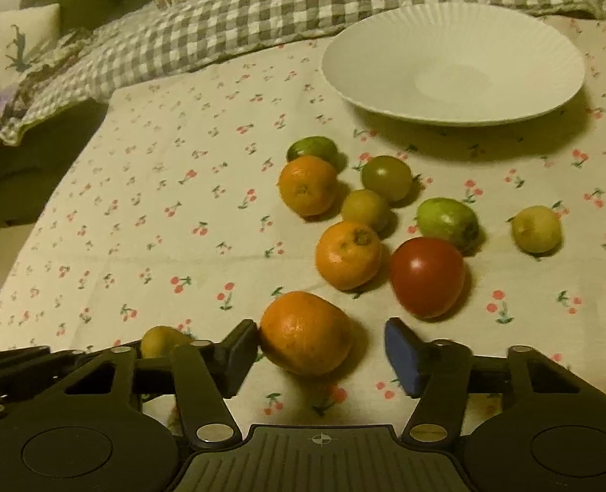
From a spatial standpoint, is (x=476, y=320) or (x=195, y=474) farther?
(x=476, y=320)

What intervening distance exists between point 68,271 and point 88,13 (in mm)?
1074

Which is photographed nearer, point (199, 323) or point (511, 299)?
point (511, 299)

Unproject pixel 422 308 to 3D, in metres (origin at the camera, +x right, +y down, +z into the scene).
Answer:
(0.055, 0.029, 0.161)

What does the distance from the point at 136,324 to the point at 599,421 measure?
250 millimetres

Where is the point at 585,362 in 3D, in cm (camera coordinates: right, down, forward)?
(13.2, 5.6, 12.7)

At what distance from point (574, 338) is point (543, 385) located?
98 mm

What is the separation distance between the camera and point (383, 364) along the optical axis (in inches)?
6.42

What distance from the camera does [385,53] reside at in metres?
0.29

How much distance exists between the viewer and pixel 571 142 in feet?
0.65

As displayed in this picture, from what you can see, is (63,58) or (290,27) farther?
(63,58)

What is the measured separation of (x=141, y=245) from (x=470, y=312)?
0.783ft

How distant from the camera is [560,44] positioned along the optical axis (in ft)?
0.69

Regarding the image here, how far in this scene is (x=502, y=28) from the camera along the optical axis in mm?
257

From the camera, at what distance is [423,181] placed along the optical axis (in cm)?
22.1

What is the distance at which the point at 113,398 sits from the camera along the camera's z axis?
64 mm

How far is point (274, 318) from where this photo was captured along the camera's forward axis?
0.526 ft

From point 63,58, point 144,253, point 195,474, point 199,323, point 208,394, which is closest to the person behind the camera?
point 195,474

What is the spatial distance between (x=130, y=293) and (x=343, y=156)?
185 mm

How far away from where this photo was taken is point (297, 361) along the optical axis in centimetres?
15.3

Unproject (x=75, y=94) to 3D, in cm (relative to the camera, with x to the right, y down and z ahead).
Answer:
(-41.4, -26.8, 52.2)

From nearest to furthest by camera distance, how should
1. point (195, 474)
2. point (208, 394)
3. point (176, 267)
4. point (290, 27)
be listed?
point (195, 474), point (208, 394), point (176, 267), point (290, 27)

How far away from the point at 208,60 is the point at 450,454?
490 mm
